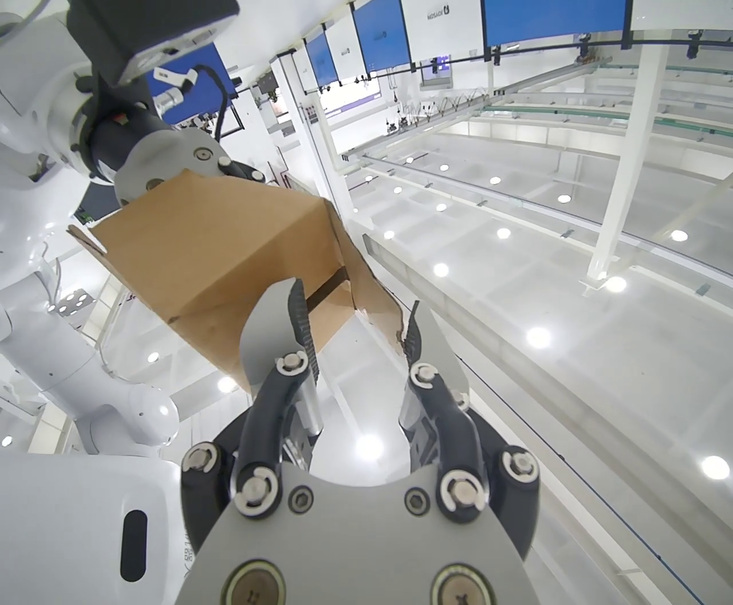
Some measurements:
Which is closest to the camera between pixel (504,74) and pixel (346,256)? pixel (346,256)
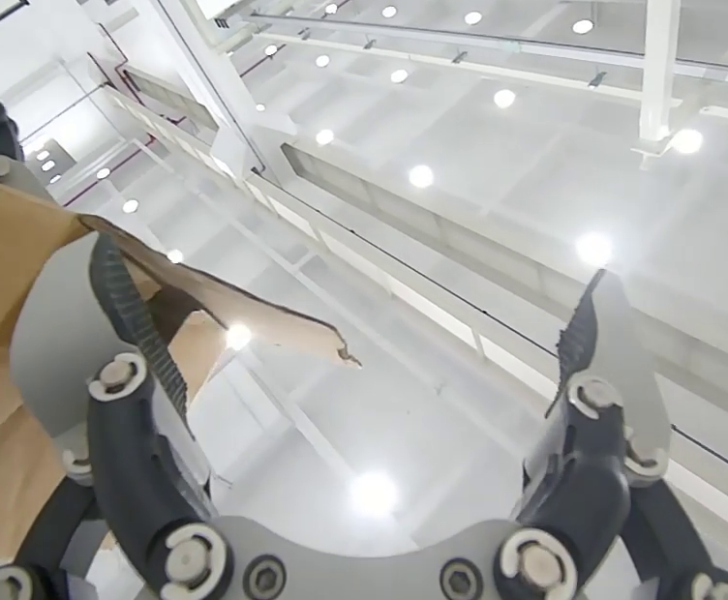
Which is closest to the camera between pixel (300,380) and pixel (478,418)? pixel (478,418)
